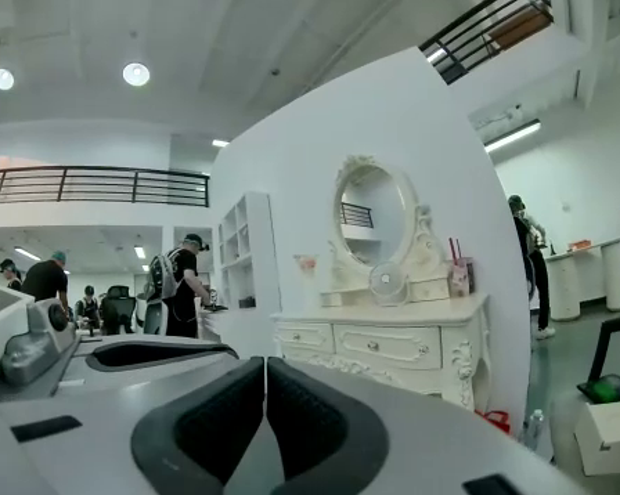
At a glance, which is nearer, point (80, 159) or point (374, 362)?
point (374, 362)

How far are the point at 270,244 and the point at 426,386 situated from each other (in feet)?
5.41

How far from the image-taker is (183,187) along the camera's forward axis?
375.8 cm

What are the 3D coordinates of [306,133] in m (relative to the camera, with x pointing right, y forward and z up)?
(-0.002, 1.592, 0.919)

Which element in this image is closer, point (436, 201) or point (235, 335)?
point (436, 201)

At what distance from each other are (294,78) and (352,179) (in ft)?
15.69

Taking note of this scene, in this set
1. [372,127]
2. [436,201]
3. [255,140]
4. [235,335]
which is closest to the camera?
[436,201]

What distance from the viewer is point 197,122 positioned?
4.08 meters

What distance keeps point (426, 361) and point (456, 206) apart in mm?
664

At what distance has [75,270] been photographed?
3.52 metres

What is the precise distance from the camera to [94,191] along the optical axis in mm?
2552

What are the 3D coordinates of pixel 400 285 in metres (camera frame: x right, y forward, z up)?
(0.358, 0.811, -0.145)

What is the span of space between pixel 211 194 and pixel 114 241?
2.41 meters

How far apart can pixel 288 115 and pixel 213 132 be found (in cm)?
367.3

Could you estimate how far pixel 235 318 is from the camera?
1583mm

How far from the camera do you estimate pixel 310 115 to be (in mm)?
1554

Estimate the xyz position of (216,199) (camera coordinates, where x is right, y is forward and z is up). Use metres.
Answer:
(-1.653, 3.466, 0.884)

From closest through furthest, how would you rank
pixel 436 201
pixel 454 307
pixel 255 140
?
pixel 454 307 → pixel 436 201 → pixel 255 140

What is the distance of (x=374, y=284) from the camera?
87.3cm

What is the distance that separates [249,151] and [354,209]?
5.925 feet

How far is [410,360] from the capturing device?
21.72 inches

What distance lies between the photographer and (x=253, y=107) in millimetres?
4721
